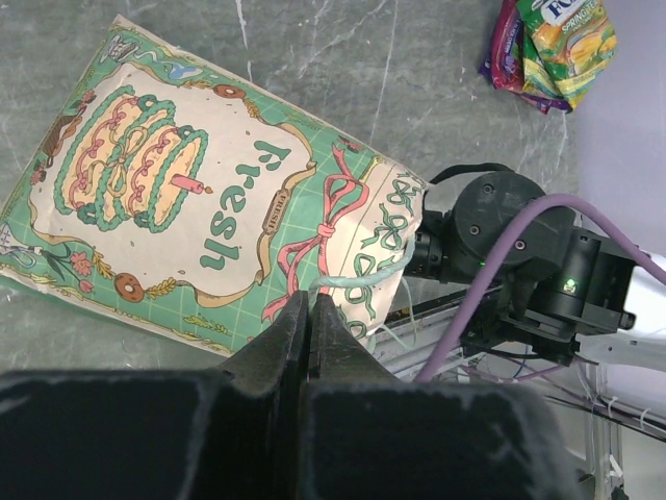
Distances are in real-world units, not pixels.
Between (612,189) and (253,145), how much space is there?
2.447 feet

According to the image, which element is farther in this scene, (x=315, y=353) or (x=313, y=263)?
(x=313, y=263)

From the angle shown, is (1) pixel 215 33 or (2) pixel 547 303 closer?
(2) pixel 547 303

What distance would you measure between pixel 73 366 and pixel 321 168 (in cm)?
30.5

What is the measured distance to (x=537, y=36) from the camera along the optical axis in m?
0.53

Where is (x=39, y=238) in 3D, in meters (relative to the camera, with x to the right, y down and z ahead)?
(-0.183, -0.009, 0.251)

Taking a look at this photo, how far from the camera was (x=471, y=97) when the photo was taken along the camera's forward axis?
596 millimetres

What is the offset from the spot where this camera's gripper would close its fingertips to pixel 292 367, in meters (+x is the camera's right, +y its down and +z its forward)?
(-0.009, 0.005, -0.066)

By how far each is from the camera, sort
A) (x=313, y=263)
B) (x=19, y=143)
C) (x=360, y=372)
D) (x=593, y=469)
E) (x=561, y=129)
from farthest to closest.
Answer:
1. (x=593, y=469)
2. (x=561, y=129)
3. (x=19, y=143)
4. (x=313, y=263)
5. (x=360, y=372)

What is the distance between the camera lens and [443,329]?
589 millimetres

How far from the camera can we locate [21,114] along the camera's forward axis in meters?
0.34

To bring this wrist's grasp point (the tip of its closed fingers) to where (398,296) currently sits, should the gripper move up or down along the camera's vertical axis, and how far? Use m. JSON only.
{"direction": "down", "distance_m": 0.040}

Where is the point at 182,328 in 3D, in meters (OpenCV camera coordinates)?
(-0.091, 0.046, 0.247)

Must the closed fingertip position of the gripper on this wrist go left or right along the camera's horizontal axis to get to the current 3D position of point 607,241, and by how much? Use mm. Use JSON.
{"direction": "right", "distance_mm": 196}

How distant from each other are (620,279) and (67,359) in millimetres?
461

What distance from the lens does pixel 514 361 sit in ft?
2.35

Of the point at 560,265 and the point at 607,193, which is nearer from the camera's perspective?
the point at 560,265

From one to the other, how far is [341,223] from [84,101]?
0.637 feet

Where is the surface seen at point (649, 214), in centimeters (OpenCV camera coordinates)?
(54.8, -6.7, 69.5)

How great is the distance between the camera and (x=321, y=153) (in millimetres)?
254

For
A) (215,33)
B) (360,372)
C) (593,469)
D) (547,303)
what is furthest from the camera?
(593,469)

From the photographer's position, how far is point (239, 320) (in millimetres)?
236

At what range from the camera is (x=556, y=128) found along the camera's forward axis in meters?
0.70

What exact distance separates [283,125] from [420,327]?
39.2cm

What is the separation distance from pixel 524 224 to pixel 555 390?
715mm

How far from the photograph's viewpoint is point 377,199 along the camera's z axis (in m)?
0.24

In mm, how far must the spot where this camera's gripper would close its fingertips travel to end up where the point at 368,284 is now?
69
